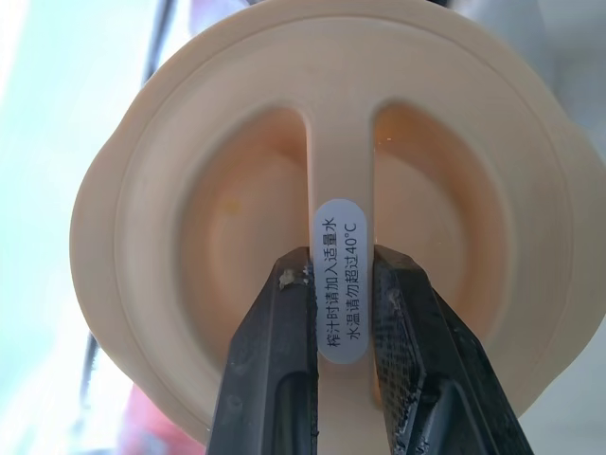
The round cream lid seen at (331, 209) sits 8.8 cm from the camera.
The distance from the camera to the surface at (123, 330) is 10.0 cm.
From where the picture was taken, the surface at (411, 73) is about 9.6 cm away.
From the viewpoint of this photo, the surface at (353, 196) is 8.8 cm away.
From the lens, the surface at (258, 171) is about 11.1 cm away.
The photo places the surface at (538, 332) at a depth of 10.0 cm.
